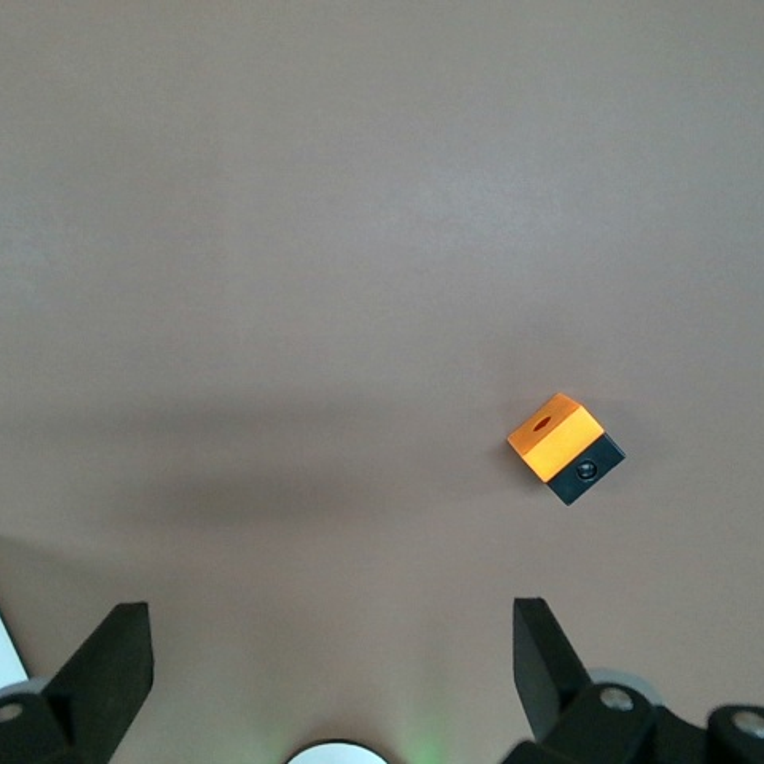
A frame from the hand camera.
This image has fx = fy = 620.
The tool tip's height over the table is 0.464 m.
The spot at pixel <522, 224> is 0.000 m above the table.
